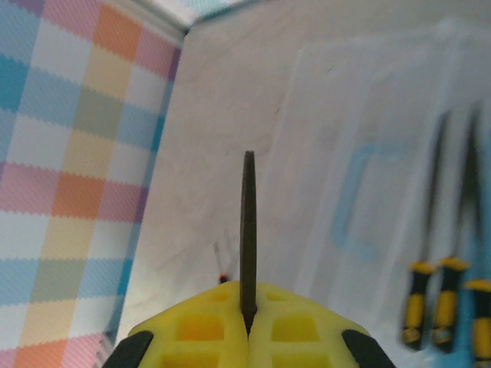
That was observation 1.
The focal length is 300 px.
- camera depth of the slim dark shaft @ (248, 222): 8.3cm
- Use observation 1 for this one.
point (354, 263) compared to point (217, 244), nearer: point (354, 263)
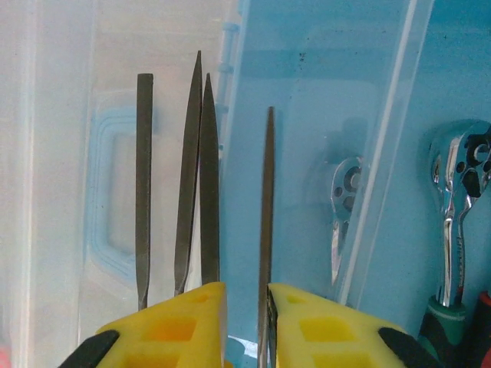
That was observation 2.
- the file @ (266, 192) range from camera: 18.7cm
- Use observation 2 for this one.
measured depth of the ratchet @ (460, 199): 14.2cm
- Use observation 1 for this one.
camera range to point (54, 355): 62.2cm
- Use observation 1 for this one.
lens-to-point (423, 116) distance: 30.7cm
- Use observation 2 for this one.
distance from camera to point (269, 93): 18.1cm
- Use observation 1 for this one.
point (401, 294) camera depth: 29.3cm
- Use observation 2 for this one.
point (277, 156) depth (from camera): 18.4cm
